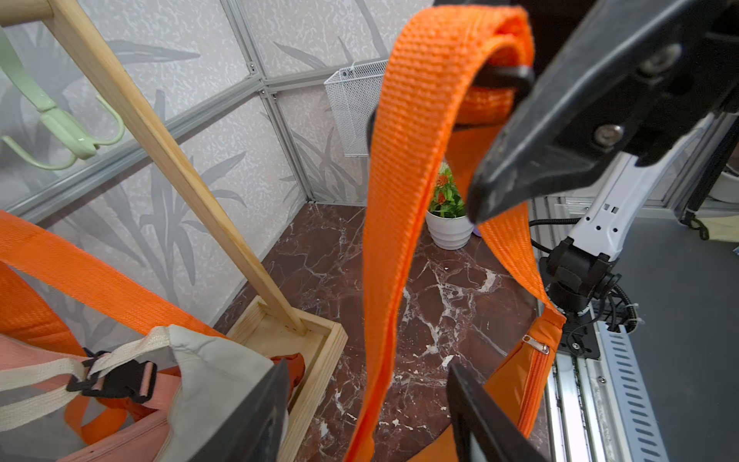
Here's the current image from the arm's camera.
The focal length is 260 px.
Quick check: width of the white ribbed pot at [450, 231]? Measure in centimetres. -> About 9.7 centimetres
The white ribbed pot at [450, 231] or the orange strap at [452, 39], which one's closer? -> The orange strap
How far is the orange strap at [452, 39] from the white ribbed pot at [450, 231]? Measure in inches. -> About 22.8 inches
